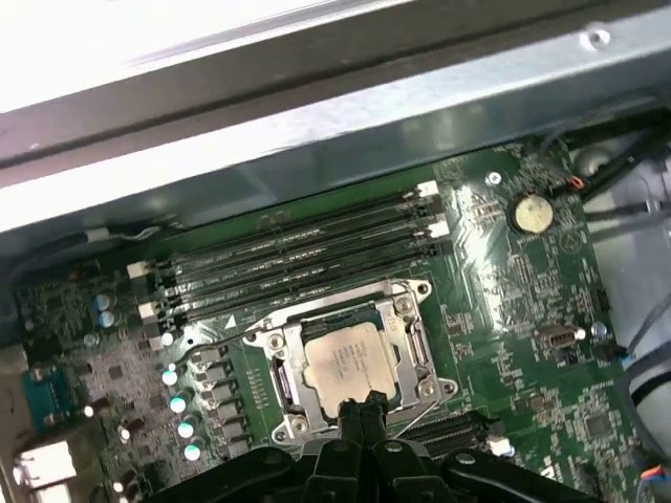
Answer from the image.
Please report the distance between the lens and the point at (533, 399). Approximately 8.9 inches
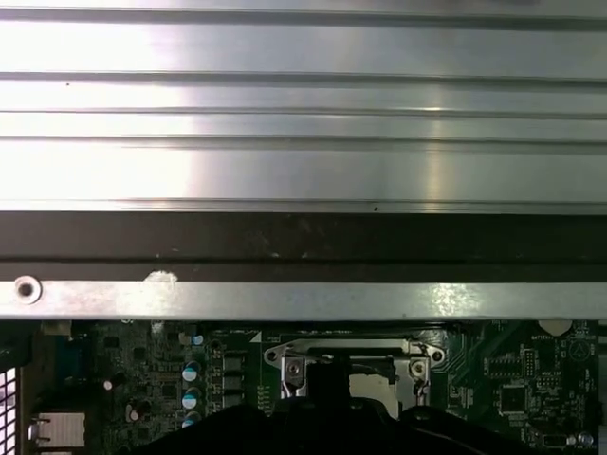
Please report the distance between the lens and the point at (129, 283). Approximately 2.5 inches
